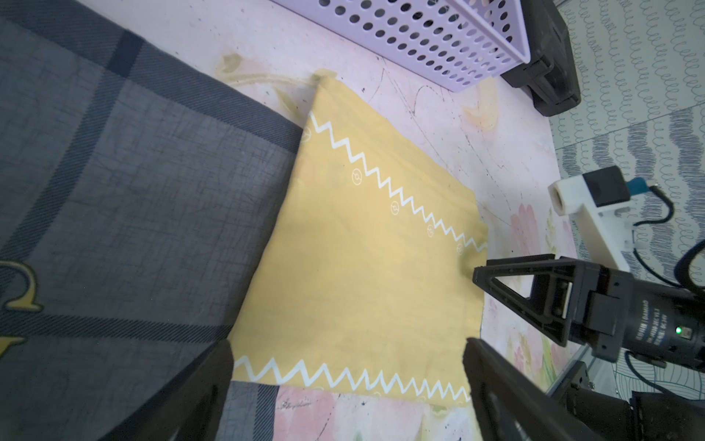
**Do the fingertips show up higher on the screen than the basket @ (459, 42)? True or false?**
False.

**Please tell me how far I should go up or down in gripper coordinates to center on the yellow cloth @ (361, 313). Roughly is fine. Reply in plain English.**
In the tool frame, the vertical correction needed to align with the yellow cloth @ (361, 313) is 2 in down.

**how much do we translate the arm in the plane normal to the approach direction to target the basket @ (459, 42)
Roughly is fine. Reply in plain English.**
4 in to the right and 5 in up in the gripper frame.

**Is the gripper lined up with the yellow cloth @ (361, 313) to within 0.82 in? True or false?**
false

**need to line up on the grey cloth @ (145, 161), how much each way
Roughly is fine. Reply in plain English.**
4 in to the left and 2 in up.

